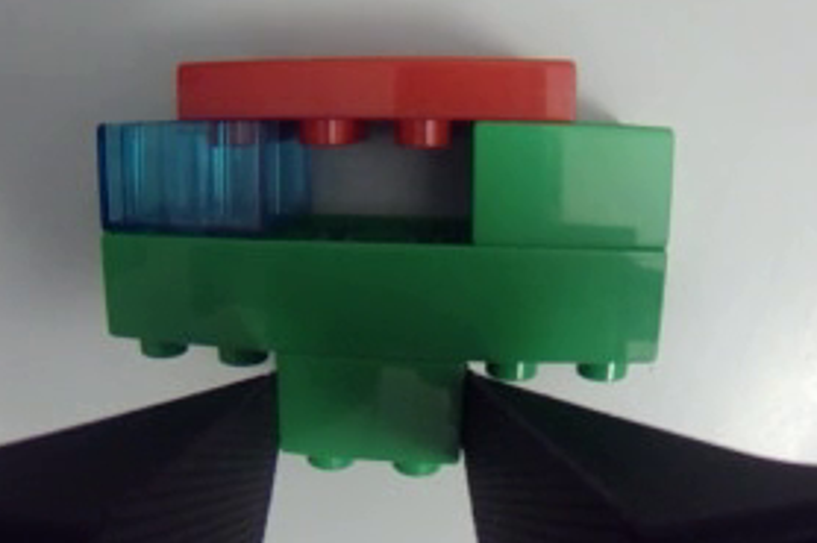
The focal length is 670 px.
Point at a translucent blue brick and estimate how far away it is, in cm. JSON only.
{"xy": [192, 174], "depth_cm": 10.3}
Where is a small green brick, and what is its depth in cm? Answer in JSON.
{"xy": [362, 409], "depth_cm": 10.2}
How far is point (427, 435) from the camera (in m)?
0.10
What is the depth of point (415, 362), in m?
0.10
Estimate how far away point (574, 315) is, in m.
0.10
